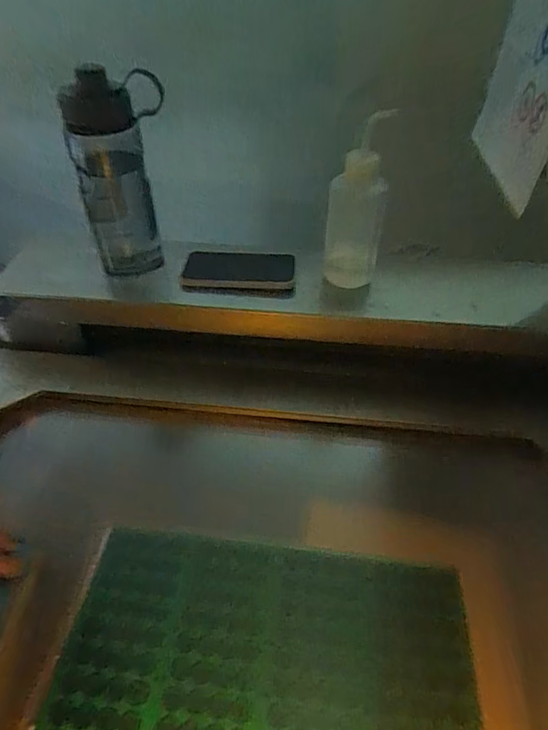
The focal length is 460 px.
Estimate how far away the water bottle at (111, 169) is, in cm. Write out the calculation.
Opposite edges: (104, 67), (103, 268)
True span ≈ 26.2 cm
Span in pixels = sqrt((104 - 103)^2 + (268 - 67)^2) = 201 px
Depth = focal length * true span / span in pixels = 460 * 26.2 / 201 = 60.0 cm
